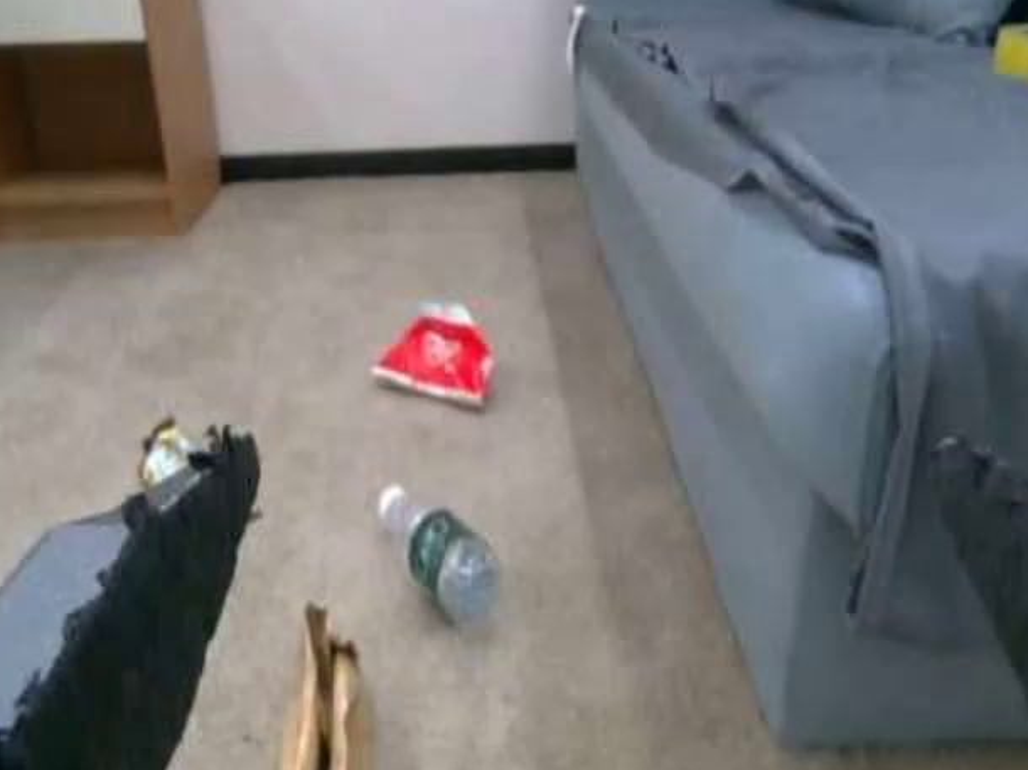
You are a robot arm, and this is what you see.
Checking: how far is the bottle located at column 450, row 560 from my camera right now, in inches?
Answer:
about 28.3 in
